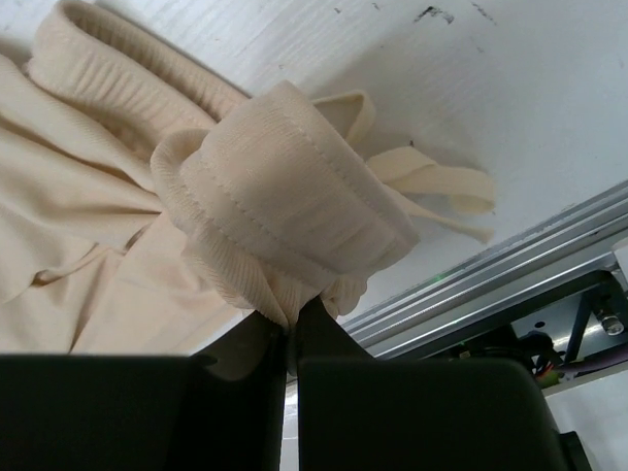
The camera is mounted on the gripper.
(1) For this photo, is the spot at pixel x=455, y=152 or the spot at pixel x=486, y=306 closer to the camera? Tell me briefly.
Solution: The spot at pixel x=455, y=152, I think.
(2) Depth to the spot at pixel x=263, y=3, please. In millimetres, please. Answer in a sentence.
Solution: The camera is 154 mm from the spot at pixel x=263, y=3.
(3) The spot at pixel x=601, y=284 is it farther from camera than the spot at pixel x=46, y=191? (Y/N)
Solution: Y
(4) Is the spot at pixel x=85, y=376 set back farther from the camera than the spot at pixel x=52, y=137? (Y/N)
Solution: N
